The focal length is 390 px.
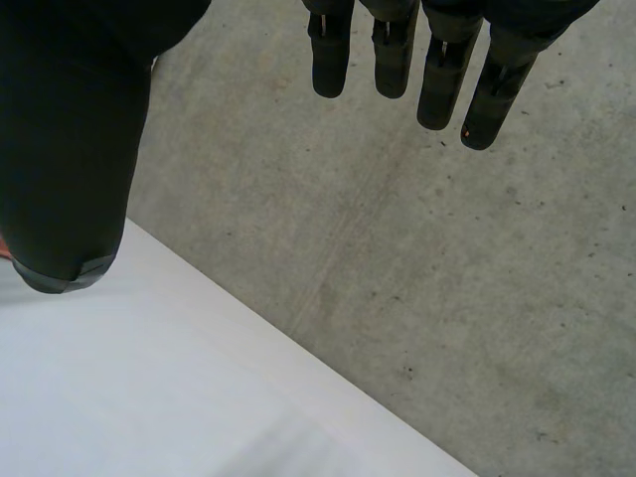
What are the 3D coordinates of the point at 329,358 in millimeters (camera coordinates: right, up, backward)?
(26, -218, -694)

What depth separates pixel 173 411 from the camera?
15.80 inches

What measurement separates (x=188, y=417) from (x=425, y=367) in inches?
15.15

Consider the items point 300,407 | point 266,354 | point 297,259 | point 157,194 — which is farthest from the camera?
point 157,194

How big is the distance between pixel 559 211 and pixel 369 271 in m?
0.301

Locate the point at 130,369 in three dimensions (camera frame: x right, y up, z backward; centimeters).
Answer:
(-20.3, -14.8, -42.9)

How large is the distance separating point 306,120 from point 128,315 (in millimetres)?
448

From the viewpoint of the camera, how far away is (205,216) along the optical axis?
0.810m

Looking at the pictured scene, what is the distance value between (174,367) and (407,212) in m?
0.421

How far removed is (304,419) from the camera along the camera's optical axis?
501 mm

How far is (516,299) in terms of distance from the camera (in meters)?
0.584

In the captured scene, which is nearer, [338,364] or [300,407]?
[300,407]

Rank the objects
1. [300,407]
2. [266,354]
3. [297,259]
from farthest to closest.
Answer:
1. [297,259]
2. [266,354]
3. [300,407]

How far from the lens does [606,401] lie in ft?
1.758

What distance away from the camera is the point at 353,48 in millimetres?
699

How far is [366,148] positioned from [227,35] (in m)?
0.399

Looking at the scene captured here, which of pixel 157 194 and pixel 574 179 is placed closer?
pixel 574 179

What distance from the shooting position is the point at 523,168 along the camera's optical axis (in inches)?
23.15

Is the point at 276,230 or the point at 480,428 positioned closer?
the point at 480,428

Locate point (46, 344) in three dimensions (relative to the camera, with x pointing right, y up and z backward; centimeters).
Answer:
(-27.7, -11.3, -40.0)

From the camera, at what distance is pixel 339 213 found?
698 millimetres

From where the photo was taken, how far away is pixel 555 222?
1.866 feet

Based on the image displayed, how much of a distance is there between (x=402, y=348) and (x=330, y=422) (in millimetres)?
185
